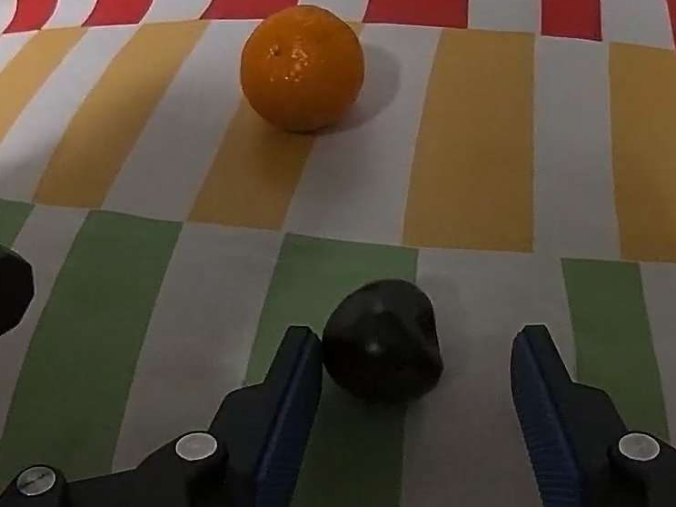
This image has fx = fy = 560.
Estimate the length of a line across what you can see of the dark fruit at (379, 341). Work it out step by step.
True size ≈ 2.8 cm
Endpoints: (369, 283), (390, 405)
Size in pixels = sqrt((390 - 369)^2 + (405 - 283)^2) = 124 px
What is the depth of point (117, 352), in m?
0.13
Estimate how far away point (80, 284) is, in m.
0.14
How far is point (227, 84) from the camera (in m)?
0.20
